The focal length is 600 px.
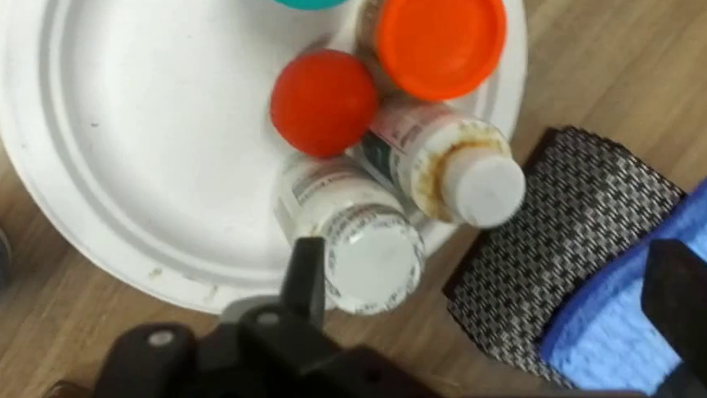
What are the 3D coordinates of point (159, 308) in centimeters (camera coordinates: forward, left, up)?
(28.6, 9.0, -5.1)

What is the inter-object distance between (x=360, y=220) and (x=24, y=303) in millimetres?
162

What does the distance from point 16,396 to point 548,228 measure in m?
0.255

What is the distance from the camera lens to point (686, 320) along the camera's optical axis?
5.41 inches

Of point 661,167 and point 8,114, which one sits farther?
point 661,167

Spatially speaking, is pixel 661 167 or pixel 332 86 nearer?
pixel 332 86

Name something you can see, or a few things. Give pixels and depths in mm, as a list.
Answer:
- white bottle [371, 257]: 211 mm
- narrower white-capped bottle [457, 165]: 203 mm
- white plate [158, 83]: 249 mm
- orange-lidded tub [441, 33]: 220 mm

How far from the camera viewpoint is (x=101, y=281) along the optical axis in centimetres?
27.4

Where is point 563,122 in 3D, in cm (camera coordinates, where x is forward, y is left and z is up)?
(31.7, -11.3, 4.1)

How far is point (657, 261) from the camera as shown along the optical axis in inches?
5.93

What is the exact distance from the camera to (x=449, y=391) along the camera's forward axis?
13.97 inches

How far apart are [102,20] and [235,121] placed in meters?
0.065

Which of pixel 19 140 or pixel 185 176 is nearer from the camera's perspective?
pixel 19 140

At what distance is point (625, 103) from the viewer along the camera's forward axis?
1.065 ft

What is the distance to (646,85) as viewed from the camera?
12.76 inches

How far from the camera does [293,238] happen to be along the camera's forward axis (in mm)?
240

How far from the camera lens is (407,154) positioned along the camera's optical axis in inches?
8.65

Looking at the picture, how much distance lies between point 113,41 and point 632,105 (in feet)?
0.869
